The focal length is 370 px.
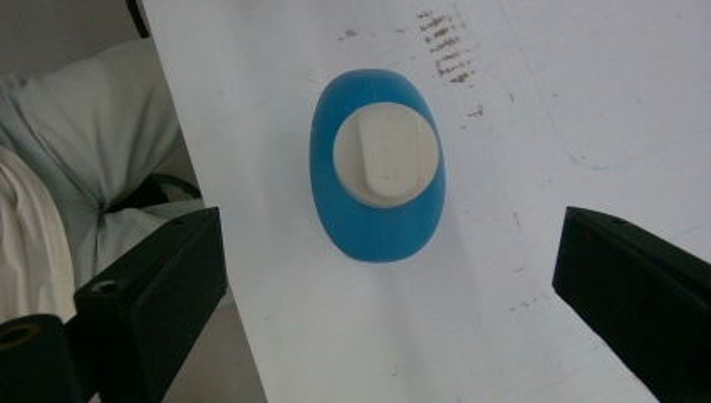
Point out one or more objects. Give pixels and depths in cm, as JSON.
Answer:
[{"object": "white cap", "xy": [379, 168], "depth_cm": 10.2}]

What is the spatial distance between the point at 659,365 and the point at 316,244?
245 millimetres

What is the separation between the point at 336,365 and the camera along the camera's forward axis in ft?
0.93

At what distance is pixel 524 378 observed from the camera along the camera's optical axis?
28.7cm

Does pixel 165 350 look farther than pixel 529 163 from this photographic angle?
No

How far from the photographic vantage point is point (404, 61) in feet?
1.04

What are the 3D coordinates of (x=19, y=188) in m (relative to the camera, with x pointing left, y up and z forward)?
(0.345, 0.012, 0.372)

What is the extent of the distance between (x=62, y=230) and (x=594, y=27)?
565 mm

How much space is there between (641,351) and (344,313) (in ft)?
0.77

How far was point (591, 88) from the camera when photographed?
1.043 ft

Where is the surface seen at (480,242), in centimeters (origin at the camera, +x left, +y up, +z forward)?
(-10.3, -3.4, 29.9)

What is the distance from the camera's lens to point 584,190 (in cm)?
30.7

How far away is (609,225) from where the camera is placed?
0.265ft

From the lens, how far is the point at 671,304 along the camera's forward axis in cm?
6.4

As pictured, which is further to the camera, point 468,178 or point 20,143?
point 20,143

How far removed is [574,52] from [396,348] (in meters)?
0.30

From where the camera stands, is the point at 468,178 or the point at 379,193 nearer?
the point at 379,193

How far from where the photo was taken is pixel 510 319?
0.29m
